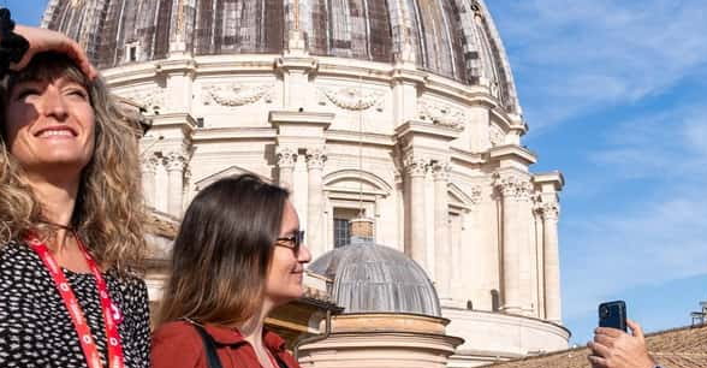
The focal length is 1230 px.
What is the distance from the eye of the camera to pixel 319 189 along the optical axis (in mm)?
51128

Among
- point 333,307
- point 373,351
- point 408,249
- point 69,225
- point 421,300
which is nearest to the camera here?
point 69,225

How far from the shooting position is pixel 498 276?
5546cm

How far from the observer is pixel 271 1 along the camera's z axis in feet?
187

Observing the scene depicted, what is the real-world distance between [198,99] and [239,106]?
1.81 metres

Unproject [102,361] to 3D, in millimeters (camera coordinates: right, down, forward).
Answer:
(-512, 365, 2571)

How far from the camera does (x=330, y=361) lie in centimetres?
1911

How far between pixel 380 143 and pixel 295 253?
49555 mm

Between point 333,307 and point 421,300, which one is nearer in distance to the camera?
point 333,307

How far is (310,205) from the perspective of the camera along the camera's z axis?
5027 cm

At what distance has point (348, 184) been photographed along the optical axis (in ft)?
171

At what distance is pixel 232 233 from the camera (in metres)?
3.26

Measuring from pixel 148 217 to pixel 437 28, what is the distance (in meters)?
57.2

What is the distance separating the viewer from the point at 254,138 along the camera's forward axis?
174 feet

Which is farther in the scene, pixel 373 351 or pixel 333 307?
pixel 373 351

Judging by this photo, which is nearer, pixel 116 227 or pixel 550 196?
pixel 116 227

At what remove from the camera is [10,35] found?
2.63 meters

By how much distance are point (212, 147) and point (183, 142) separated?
4.95 feet

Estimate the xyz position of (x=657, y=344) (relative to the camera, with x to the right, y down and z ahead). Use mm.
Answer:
(8747, 4635, 34675)

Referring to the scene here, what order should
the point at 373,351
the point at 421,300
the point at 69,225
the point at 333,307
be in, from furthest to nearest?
1. the point at 421,300
2. the point at 373,351
3. the point at 333,307
4. the point at 69,225

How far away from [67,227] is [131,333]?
287mm

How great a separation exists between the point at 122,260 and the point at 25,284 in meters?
0.37

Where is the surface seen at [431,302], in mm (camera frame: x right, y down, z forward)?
(1541, 2353, 24285)
